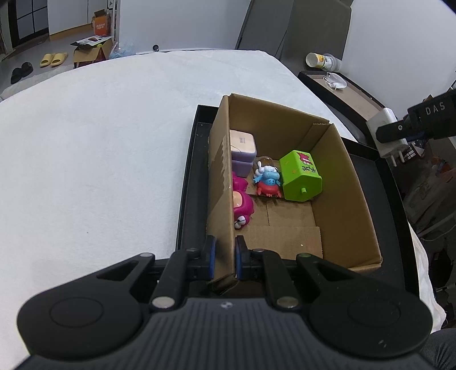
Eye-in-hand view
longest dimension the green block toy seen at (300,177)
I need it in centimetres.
Maybe 6.9 centimetres.
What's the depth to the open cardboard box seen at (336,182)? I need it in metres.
The depth is 0.240 metres.
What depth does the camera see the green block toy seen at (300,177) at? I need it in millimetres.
Depth: 247 millimetres.
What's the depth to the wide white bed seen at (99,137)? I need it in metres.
That's 0.276 metres.
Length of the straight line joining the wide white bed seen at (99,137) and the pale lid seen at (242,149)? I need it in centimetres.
21.7 centimetres
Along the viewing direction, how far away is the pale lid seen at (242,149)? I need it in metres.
It's roughly 0.248 metres from the lens.
